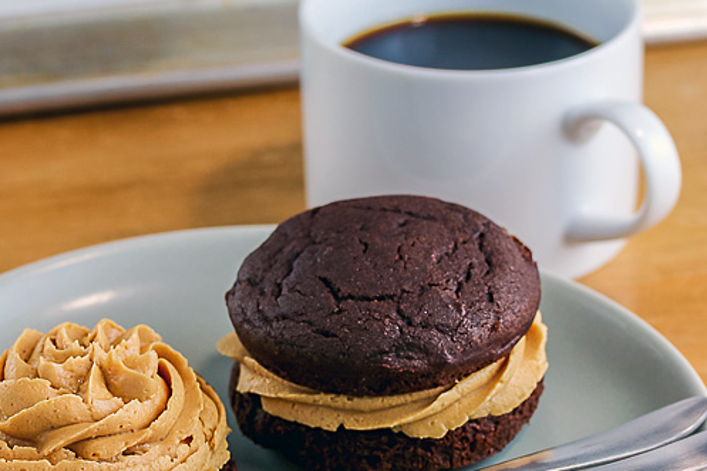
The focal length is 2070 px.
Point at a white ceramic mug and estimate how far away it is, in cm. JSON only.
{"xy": [488, 117], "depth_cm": 54.4}
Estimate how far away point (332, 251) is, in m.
0.49
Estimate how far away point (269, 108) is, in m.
0.70
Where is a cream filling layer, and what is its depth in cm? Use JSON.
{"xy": [408, 406], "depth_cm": 47.9}
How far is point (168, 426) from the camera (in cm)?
47.2
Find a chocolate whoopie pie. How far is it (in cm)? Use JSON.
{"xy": [384, 337], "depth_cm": 47.1}
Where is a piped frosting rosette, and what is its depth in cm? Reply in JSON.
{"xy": [90, 427], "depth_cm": 46.2}
